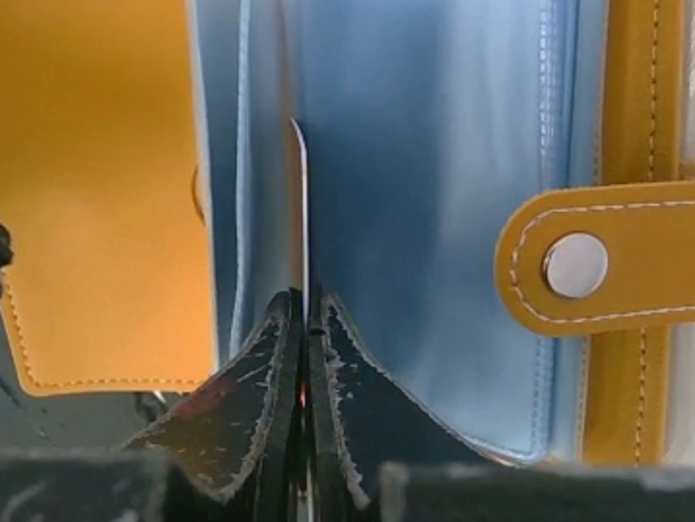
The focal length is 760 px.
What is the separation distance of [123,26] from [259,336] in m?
0.08

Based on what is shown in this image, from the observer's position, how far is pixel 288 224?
0.514ft

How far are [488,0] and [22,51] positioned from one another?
0.337 feet

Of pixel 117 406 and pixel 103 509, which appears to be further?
pixel 117 406

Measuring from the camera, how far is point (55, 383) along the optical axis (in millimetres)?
194

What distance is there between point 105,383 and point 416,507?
0.566ft

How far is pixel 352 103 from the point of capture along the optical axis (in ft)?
0.47

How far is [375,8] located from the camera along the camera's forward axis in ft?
0.45

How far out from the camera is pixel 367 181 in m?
0.15

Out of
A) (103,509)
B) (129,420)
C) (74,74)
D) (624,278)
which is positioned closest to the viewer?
(103,509)

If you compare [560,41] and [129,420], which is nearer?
[560,41]

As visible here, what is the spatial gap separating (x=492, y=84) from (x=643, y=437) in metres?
0.07

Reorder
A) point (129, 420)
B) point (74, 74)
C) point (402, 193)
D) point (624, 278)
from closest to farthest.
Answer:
point (624, 278) → point (402, 193) → point (74, 74) → point (129, 420)

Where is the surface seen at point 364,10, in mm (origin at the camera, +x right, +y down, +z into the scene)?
(3, -47, 139)

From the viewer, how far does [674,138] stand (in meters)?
0.12

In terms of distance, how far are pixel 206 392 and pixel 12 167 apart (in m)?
0.11

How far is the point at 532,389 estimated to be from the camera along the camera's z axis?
140 millimetres

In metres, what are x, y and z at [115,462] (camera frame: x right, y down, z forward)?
(-0.010, 0.009, 0.034)

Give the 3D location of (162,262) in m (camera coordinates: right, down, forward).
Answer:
(-0.044, 0.000, 0.179)

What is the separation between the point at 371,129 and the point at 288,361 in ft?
0.18

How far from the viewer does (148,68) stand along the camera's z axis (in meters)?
0.16

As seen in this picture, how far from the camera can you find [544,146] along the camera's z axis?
0.416ft

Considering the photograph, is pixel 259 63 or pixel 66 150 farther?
pixel 66 150
